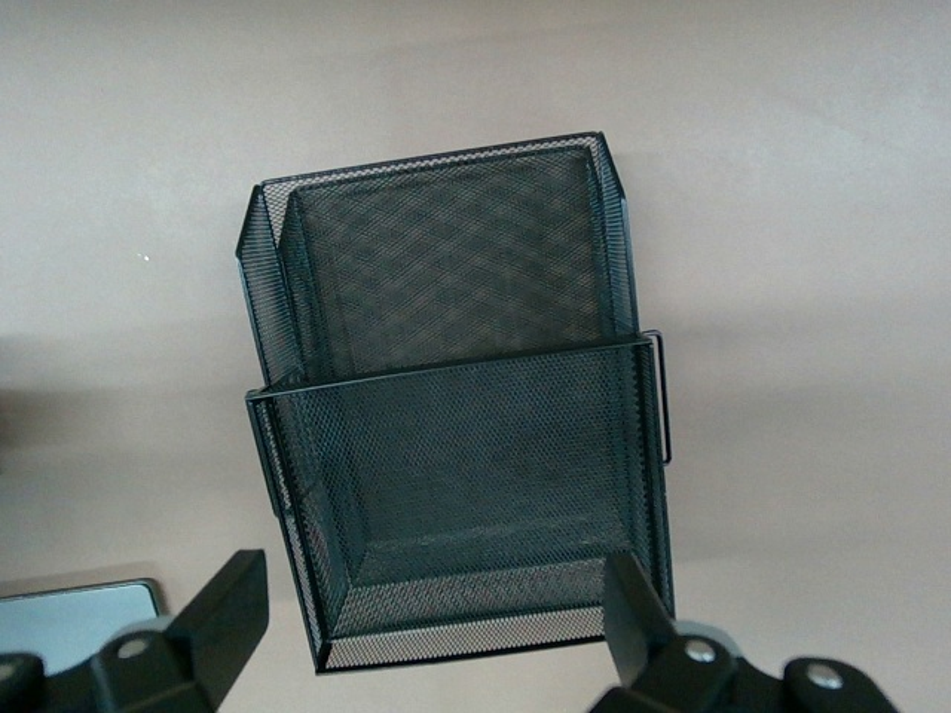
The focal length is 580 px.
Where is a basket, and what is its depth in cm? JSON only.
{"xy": [456, 409], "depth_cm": 50.1}
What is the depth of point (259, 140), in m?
0.462
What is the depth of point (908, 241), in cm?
47.2
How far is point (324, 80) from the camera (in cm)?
45.2
